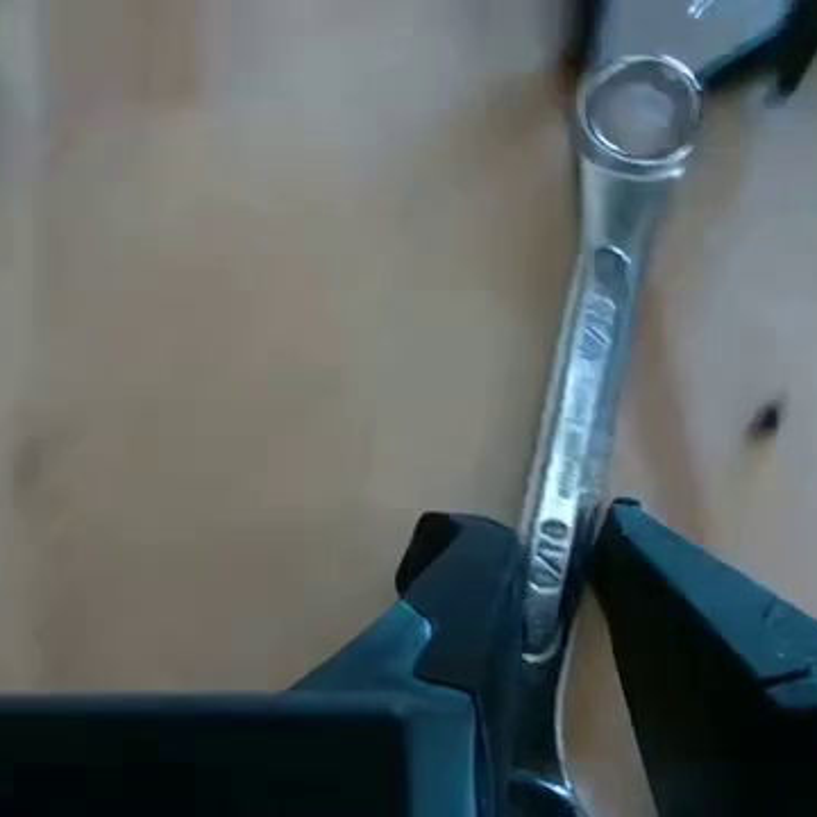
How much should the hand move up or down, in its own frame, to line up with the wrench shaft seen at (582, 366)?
Up 2.4 cm.
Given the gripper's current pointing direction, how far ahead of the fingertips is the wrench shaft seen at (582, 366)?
0.7 cm.
